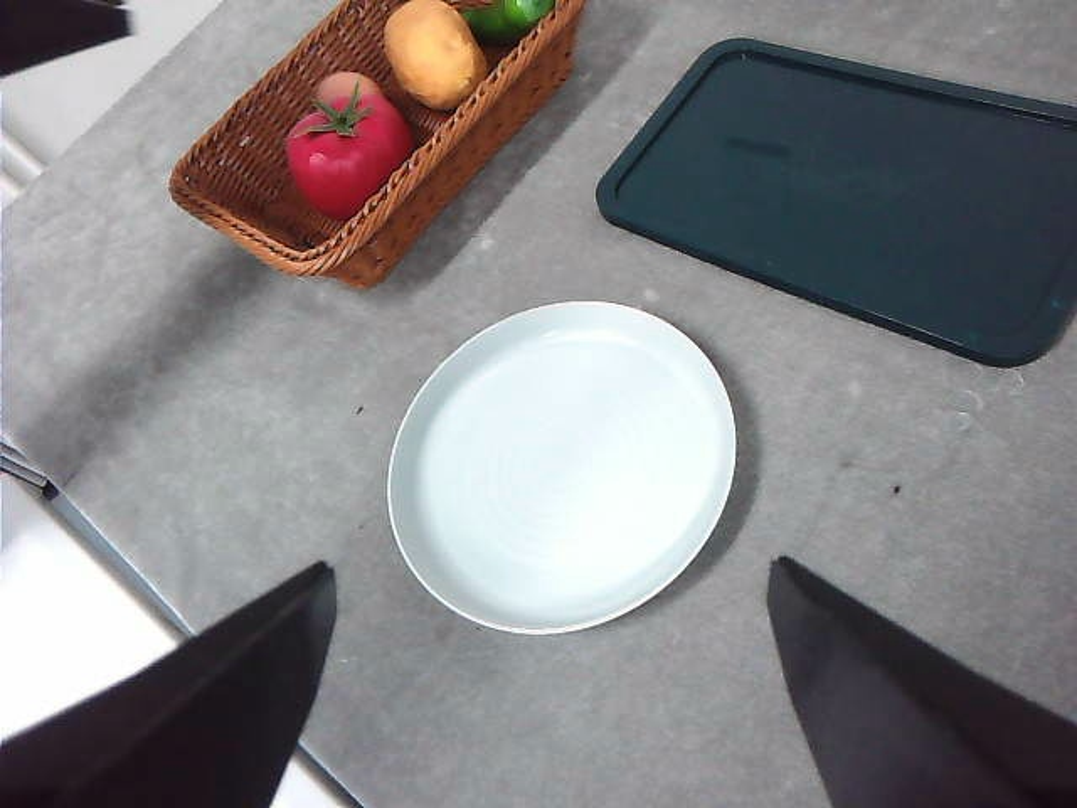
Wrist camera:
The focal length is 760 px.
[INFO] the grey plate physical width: 18.4 cm.
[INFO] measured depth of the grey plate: 39.8 cm.
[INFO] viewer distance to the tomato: 47.6 cm.
